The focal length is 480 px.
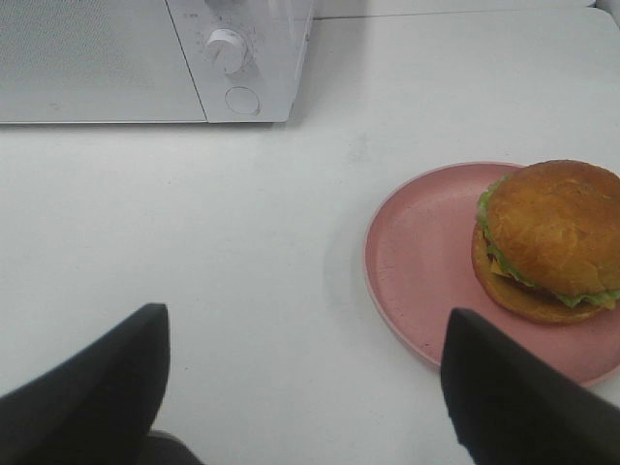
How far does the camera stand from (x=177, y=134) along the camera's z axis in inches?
21.85

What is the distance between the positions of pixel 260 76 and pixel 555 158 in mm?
297

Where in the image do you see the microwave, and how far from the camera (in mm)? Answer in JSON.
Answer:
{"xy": [145, 58], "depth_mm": 478}

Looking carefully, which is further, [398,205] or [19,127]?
[19,127]

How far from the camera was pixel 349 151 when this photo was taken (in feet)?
1.66

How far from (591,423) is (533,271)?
0.829 ft

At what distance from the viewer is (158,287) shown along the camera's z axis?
1.392 ft

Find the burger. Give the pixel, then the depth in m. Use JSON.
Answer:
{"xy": [550, 240], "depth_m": 0.296}

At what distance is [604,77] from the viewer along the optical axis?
53.7 cm

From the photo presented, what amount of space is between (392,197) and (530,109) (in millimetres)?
204

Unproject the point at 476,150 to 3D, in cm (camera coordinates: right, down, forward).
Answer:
(16.6, -6.4, 48.6)

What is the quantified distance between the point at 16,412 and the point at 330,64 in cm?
58.3

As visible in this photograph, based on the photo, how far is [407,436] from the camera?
32.5 cm

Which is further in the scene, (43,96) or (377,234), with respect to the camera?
(43,96)

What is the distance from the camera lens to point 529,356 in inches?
3.82

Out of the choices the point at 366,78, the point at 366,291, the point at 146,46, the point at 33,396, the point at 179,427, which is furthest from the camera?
the point at 366,78

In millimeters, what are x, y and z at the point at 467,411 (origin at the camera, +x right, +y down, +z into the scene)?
(35, 44, 108)

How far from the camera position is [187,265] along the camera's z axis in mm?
436

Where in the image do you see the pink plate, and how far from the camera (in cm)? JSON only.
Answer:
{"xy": [416, 261], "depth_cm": 40.8}

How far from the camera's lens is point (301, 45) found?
567 millimetres
